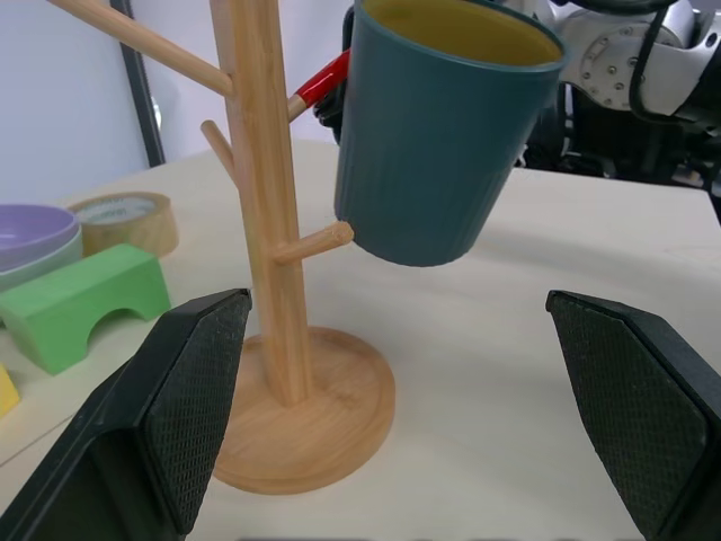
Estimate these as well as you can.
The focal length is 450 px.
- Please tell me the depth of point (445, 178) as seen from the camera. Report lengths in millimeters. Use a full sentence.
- Point (445, 178) sits 188 mm from the camera.
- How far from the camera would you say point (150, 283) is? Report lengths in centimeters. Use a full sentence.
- Measured from the camera, point (150, 283) is 35.7 cm away.
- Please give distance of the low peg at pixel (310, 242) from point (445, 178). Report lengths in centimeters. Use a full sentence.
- The 3D distance between the low peg at pixel (310, 242) and point (445, 178) comes to 6.5 cm.
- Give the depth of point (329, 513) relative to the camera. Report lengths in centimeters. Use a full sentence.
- Point (329, 513) sits 21.7 cm from the camera.
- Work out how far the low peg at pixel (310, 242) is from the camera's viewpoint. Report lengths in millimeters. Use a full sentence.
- Along the camera's viewing axis, the low peg at pixel (310, 242) is 199 mm out.
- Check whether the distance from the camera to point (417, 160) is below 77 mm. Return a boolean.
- False
